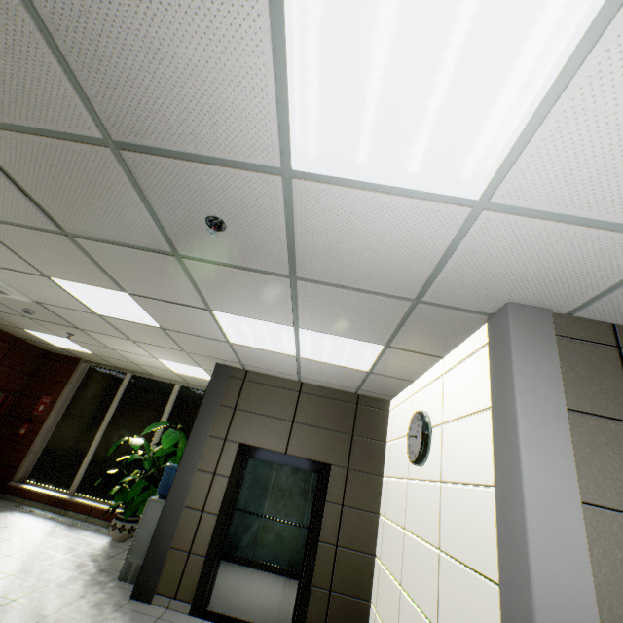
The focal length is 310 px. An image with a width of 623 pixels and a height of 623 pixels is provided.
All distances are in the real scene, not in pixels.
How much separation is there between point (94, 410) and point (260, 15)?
939cm

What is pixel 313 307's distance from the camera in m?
2.91

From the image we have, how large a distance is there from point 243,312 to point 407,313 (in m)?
1.71

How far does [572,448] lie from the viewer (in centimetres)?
180

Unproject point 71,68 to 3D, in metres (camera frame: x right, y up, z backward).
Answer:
(-1.07, 1.09, -1.39)

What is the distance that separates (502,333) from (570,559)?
49.4 inches

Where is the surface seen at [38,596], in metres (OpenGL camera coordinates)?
(-3.22, -3.35, -3.67)

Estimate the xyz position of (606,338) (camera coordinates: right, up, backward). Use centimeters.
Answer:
(202, -18, -212)

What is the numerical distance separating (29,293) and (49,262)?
161cm

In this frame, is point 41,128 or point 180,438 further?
point 180,438

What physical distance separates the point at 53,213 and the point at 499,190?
3.10m

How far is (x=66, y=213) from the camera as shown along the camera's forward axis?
2.42 meters

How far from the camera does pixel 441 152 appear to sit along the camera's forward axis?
4.50 ft

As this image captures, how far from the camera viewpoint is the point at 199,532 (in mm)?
4457

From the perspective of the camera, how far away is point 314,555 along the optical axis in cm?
434

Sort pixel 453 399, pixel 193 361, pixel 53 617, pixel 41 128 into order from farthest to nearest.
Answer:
pixel 193 361 → pixel 53 617 → pixel 453 399 → pixel 41 128

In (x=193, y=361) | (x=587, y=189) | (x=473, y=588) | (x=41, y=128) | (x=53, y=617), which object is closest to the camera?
(x=587, y=189)

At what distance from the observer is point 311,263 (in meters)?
2.31

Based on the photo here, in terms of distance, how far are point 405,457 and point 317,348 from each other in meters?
1.76

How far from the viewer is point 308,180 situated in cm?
166

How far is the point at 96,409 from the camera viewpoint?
26.1ft

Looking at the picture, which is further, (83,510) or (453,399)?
(83,510)

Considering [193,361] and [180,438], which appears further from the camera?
[180,438]
